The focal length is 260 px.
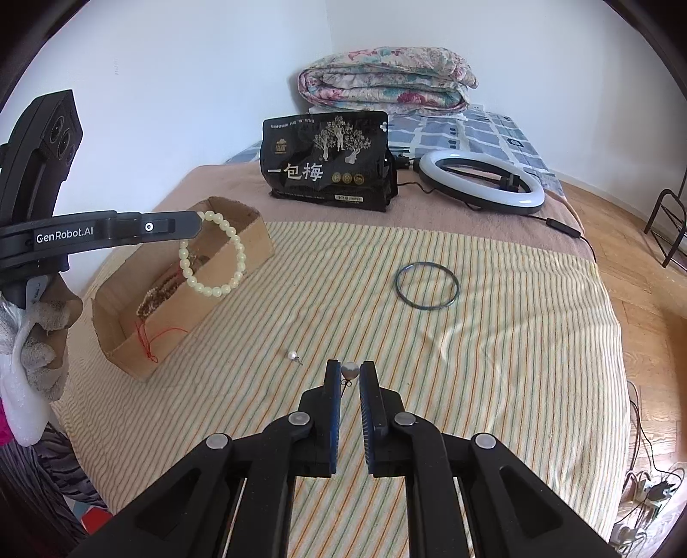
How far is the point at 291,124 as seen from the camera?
1.193 ft

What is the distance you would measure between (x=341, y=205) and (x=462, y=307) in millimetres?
262

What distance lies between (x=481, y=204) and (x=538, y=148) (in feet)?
4.484

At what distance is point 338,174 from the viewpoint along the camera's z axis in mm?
373

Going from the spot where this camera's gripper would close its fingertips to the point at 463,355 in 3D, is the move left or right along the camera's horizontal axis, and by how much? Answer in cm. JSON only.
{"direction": "right", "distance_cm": 10.8}

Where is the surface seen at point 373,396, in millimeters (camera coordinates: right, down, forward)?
(10, 36, 90)

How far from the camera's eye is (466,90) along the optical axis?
71.7cm

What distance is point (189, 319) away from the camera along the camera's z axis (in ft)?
0.877

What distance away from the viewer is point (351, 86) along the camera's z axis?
0.848 m

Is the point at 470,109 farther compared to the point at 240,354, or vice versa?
the point at 470,109

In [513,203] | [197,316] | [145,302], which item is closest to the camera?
[197,316]

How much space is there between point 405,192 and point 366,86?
81.4 cm

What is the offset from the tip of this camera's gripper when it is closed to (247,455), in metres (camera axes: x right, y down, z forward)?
(-0.030, 0.009, -0.066)

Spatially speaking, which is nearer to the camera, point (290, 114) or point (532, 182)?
point (532, 182)

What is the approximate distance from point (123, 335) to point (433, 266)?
436 mm

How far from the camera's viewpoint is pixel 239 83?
652mm

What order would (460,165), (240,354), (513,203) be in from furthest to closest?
(460,165)
(513,203)
(240,354)

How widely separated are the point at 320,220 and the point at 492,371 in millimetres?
309

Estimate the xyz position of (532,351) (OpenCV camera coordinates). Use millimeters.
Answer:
(186, 53, 211)

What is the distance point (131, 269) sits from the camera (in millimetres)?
309

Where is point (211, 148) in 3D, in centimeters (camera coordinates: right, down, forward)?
(-43.7, -49.0, 68.2)

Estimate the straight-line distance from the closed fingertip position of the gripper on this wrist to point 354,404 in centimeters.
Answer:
9.8

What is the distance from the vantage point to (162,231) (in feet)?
0.434

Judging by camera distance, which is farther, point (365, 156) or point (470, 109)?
point (470, 109)

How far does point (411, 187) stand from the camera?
42.9 centimetres

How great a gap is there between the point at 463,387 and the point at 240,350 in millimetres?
219

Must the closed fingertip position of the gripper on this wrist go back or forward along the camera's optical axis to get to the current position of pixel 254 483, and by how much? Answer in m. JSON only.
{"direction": "back", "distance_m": 0.080}
